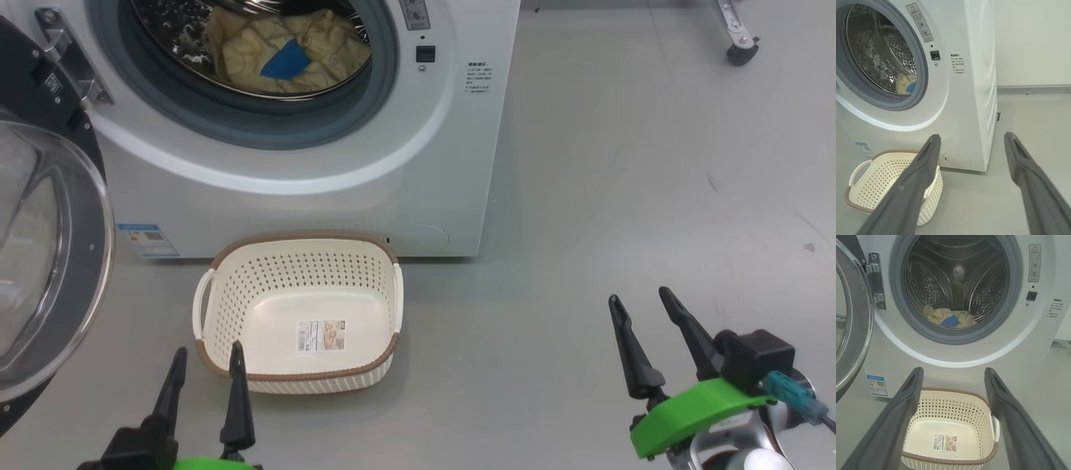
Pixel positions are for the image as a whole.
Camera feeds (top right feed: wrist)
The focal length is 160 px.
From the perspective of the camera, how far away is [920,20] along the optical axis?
1.197ft

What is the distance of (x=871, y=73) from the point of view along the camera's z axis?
0.665 metres

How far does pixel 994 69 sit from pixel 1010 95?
44.3cm

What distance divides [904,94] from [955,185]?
425 millimetres

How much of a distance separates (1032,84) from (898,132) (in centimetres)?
85.3

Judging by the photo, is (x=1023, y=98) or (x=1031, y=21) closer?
(x=1031, y=21)

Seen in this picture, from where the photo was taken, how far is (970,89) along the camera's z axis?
0.412 meters

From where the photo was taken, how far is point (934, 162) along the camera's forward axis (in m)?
0.093

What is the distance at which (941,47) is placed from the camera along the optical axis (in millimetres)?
386

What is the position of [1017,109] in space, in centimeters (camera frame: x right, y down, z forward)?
(39.1, -4.6, 95.8)

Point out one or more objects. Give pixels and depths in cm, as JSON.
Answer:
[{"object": "white wheeled panel", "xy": [1051, 42], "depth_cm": 83.4}, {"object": "cream-yellow clothes", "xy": [905, 84], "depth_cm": 69.6}, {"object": "cream basket", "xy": [872, 182], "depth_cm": 64.1}, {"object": "white washing machine", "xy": [967, 108], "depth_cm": 45.1}]

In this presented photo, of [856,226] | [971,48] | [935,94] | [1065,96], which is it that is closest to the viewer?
[971,48]

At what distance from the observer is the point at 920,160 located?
3.49 inches

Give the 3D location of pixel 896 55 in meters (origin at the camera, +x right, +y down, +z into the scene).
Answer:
(-0.257, -0.284, 0.766)

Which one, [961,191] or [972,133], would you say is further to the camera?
[961,191]

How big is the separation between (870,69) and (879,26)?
0.764ft

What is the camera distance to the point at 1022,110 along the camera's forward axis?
36.83 inches

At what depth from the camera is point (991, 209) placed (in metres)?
0.528
